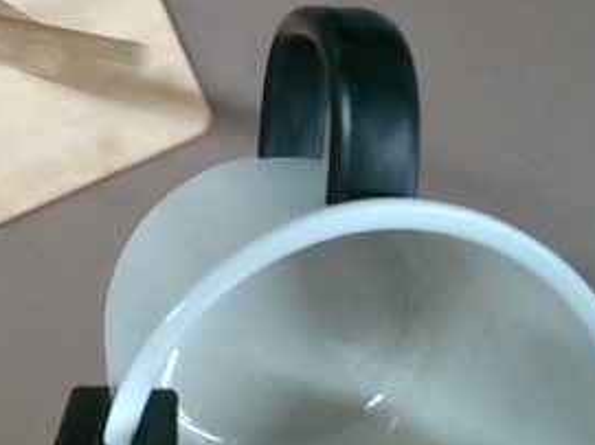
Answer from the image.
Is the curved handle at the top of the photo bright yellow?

No, it is black.

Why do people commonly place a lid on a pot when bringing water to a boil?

A lid retains heat, so the water boils sooner.

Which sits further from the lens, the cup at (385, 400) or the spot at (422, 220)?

The cup at (385, 400)

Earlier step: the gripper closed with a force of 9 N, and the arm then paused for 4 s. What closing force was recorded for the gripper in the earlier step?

9 N

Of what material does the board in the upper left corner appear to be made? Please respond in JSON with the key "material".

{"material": "wood"}

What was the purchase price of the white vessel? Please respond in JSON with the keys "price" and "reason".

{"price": null, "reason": "The price cannot be determined from the photo."}

